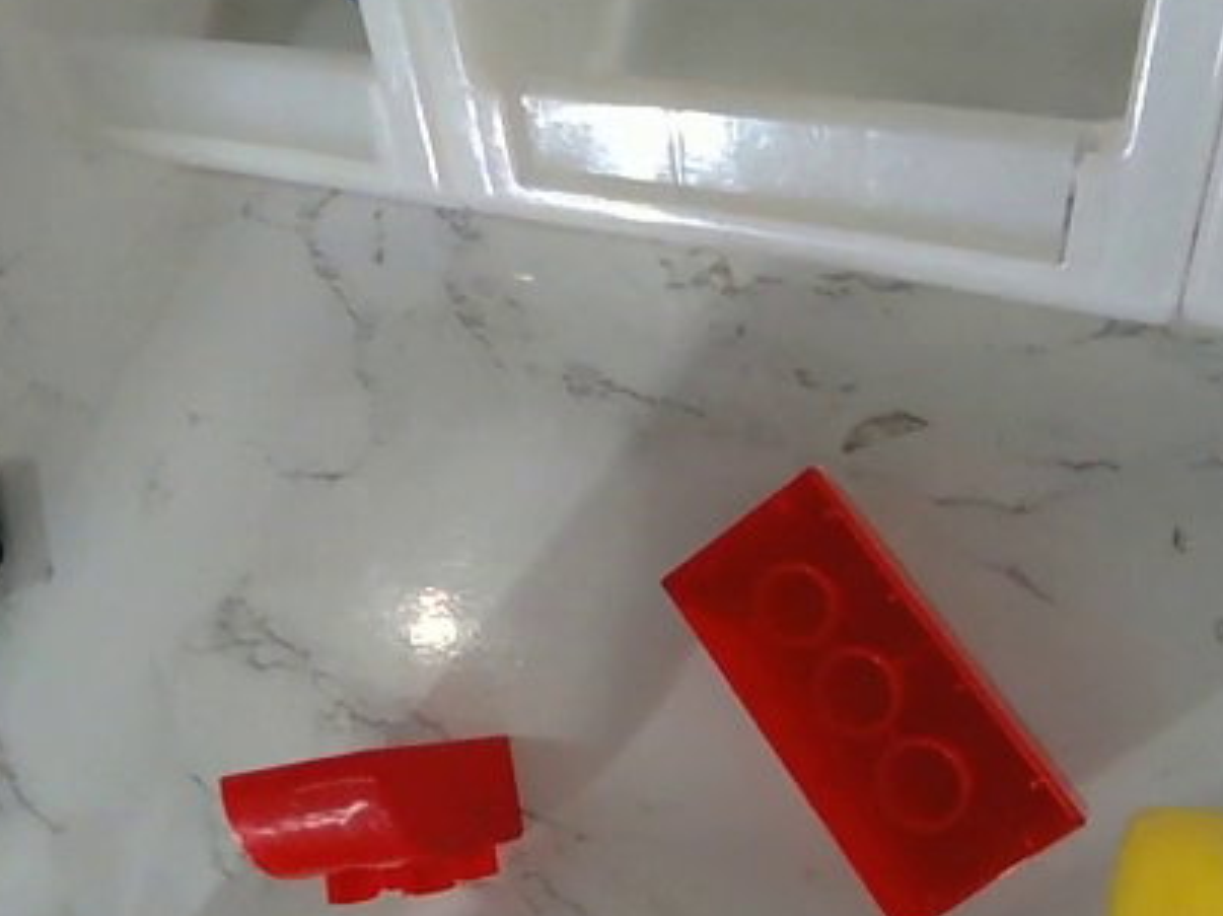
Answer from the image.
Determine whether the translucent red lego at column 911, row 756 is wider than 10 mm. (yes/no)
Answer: yes
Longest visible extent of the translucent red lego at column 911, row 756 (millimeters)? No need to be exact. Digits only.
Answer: 63
